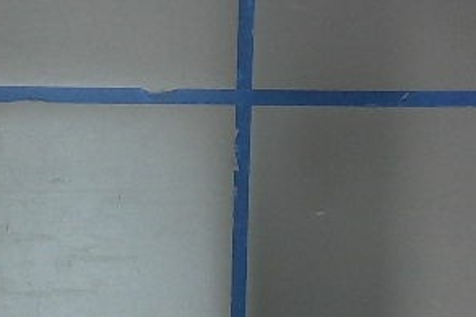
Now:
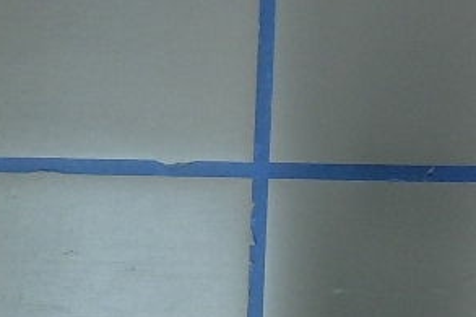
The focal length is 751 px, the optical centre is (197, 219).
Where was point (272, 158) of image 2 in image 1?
[254, 85]
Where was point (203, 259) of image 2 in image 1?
[189, 185]
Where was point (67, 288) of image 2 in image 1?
[54, 217]
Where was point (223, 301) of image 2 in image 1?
[208, 226]
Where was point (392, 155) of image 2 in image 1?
[369, 81]
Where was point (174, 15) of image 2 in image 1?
out of view
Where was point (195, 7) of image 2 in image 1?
out of view
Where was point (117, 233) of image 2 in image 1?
[103, 161]
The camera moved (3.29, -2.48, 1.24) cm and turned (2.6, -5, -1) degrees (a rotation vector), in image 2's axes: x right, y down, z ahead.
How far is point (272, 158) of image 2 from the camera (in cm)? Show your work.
Same point in image 1: (254, 85)
Lens distortion: small
With the camera's turn undone = (254, 85) rotated by (-2.6, 5, 1) degrees = (322, 120)
Shift in x = 322 - 272 = 50 px
Pixels from centre = 322 - 197 = 125 px
Depth = (focal length · move right - pixels from centre · move ahead) / shift = (751 · 3.29 - 125 · 1.24) / 50 = (2470.79 - 155) / 50 = 2315.79 / 50 = 46.3 cm
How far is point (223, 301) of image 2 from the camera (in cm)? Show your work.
Same point in image 1: (208, 226)
Lens distortion: small
With the camera's turn undone = (208, 226) rotated by (-2.6, 5, 1) degrees = (273, 261)
Shift in x = 273 - 223 = 50 px
Pixels from centre = 273 - 197 = 76 px
Depth = (focal length · move right - pixels from centre · move ahead) / shift = (751 · 3.29 - 76 · 1.24) / 50 = (2470.79 - 94.24) / 50 = 2376.55 / 50 = 47.5 cm
